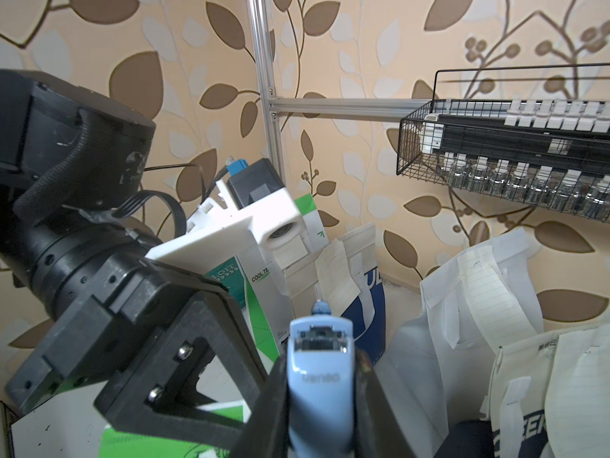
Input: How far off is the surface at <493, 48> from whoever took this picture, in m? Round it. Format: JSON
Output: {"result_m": 0.40}
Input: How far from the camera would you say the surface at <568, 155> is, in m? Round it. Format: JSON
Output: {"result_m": 0.29}
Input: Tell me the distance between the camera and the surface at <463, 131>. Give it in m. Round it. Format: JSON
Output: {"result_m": 0.34}
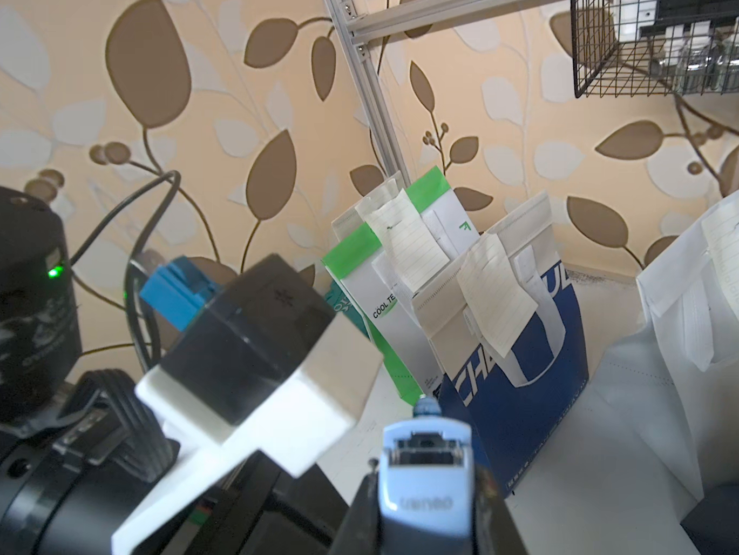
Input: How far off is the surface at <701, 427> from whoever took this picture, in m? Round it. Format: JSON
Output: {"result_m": 0.28}
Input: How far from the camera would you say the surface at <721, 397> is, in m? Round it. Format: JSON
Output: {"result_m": 0.27}
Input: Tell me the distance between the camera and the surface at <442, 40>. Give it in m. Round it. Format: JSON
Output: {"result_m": 0.58}
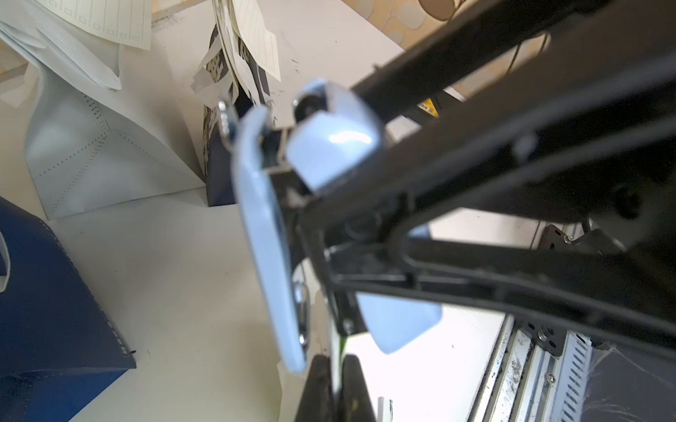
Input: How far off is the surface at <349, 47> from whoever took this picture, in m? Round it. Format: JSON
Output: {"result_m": 0.59}
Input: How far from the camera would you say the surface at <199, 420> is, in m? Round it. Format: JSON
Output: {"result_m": 0.29}
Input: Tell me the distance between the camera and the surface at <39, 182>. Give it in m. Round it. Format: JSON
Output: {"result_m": 0.27}
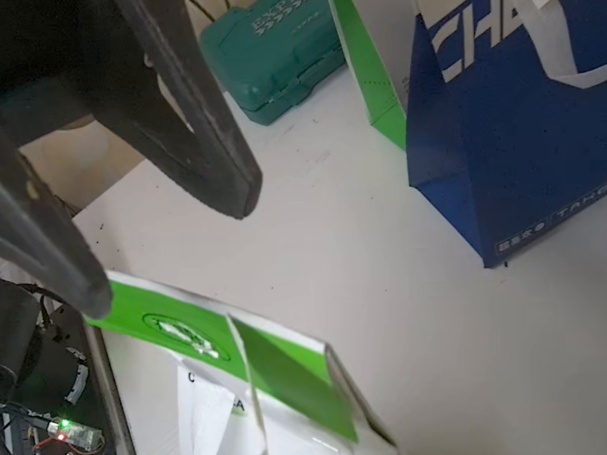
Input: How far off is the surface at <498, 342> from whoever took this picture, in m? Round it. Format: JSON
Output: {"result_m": 0.37}
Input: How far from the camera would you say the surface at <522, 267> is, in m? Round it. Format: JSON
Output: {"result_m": 0.39}
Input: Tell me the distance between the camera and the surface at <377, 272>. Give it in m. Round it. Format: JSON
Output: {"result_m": 0.43}
